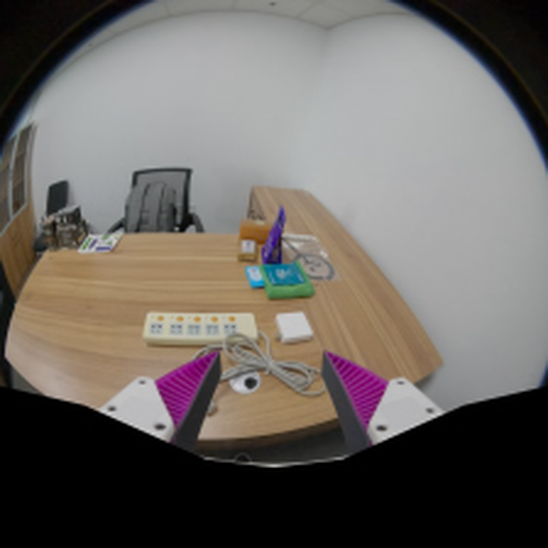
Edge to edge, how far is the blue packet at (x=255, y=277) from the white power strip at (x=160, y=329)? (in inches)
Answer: 5.5 inches.
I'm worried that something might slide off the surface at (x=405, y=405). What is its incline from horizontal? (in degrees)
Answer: 40°.
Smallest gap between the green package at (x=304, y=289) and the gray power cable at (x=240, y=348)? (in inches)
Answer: 6.4 inches.
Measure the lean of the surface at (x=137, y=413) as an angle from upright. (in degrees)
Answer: 53°.
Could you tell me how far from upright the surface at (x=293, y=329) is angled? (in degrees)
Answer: 89°.
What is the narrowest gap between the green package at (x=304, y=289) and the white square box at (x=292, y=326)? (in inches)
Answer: 3.1 inches.
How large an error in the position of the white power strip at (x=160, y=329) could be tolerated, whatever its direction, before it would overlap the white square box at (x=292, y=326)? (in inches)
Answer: 2.3 inches.
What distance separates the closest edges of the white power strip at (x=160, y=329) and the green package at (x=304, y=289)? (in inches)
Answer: 4.5 inches.
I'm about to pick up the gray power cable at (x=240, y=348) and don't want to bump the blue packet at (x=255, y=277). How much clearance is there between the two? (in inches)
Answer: 7.7 inches.
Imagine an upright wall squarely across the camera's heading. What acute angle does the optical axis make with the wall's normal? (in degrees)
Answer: 38°.
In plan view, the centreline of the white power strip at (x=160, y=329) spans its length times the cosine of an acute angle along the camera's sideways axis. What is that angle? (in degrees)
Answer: 13°.
